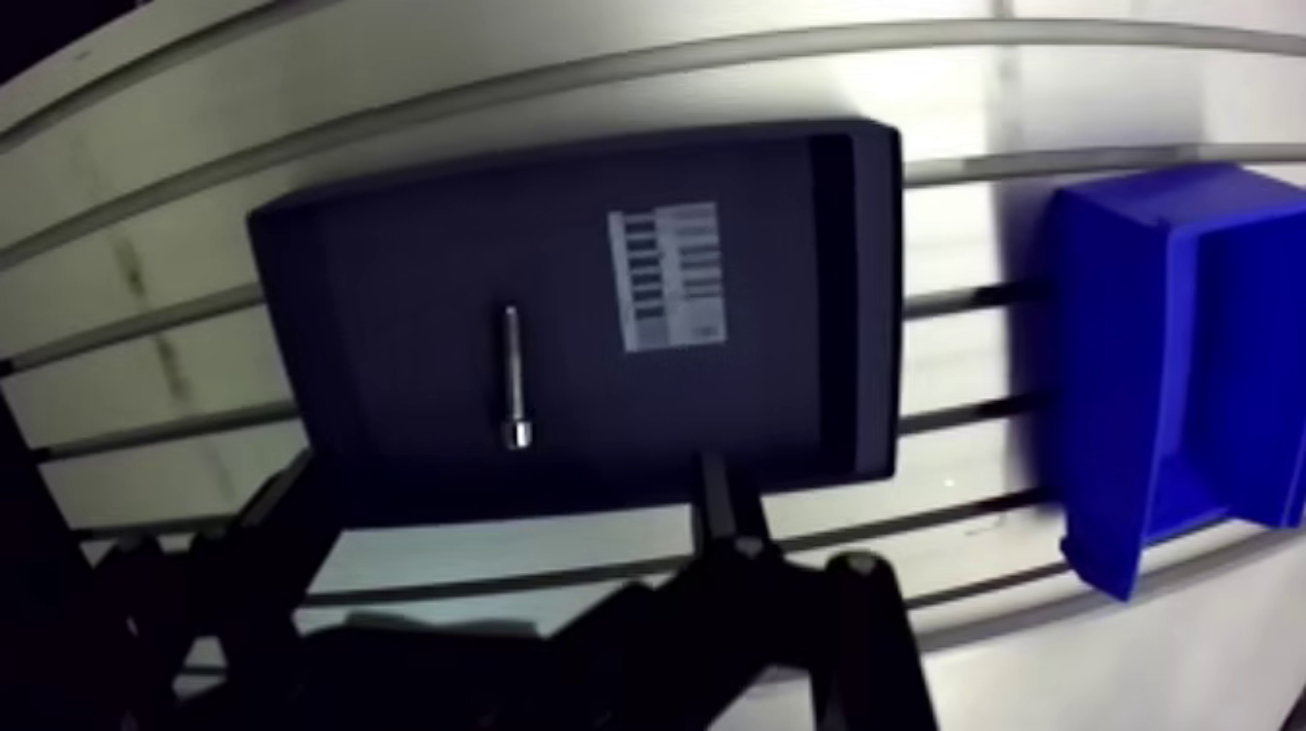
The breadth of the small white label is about 3.5 centimeters.
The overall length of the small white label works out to 5.0 centimeters.
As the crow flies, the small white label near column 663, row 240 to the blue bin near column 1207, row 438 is 27.3 centimeters.
